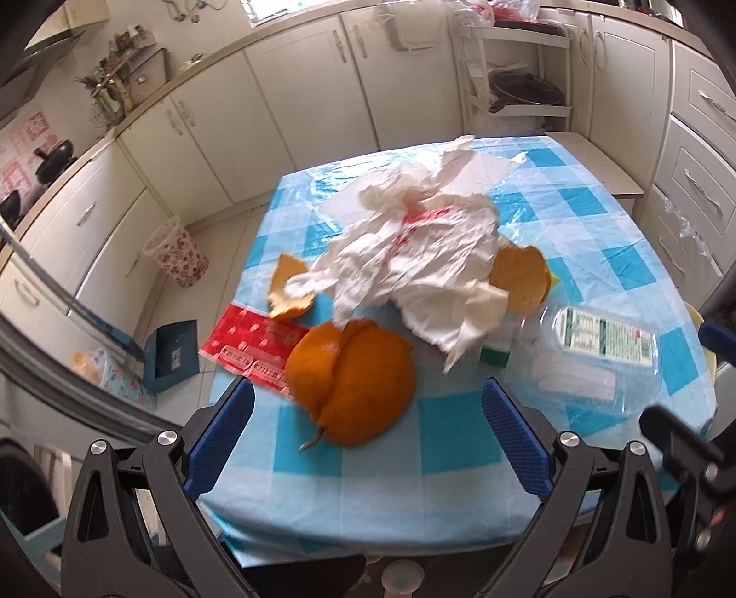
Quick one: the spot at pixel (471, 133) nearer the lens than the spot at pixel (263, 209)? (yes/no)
yes
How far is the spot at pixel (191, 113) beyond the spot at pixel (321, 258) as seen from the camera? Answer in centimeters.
60.8 cm
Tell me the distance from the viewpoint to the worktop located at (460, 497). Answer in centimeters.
14.4 cm
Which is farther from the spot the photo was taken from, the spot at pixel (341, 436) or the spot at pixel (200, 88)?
the spot at pixel (200, 88)
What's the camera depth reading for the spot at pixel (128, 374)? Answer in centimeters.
67.7 cm
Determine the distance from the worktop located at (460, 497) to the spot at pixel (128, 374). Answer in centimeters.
102.4 cm
